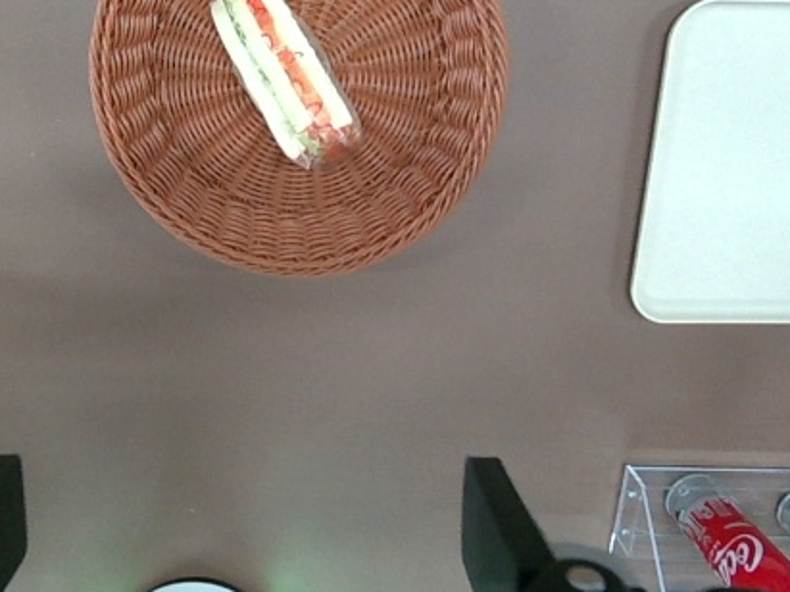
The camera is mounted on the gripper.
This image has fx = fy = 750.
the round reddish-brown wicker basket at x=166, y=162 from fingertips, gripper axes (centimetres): 9 left; 3 up; 42 forward
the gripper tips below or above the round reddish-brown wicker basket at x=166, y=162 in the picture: below
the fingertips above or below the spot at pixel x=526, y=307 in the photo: below
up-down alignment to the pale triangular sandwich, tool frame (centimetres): 10 up
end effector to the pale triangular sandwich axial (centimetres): 34
